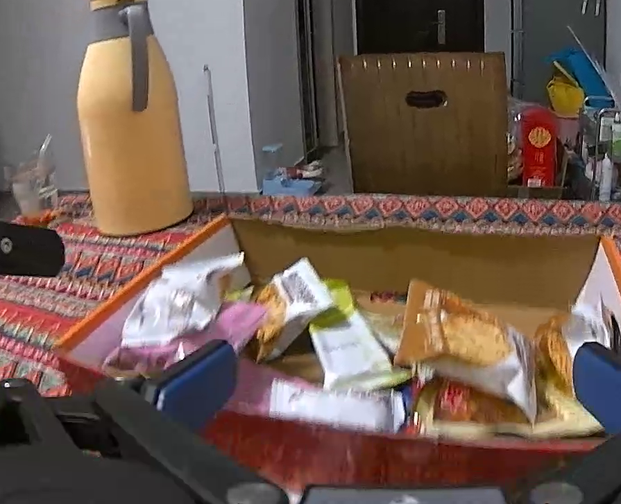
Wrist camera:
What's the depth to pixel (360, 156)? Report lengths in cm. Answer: 115.8 centimetres
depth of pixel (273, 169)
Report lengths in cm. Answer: 320.1 centimetres
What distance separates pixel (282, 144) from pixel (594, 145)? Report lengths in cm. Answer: 203.0 centimetres
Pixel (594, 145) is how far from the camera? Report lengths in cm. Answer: 174.7 centimetres
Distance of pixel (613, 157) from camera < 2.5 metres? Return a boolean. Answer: True
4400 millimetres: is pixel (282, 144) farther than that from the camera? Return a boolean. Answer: False
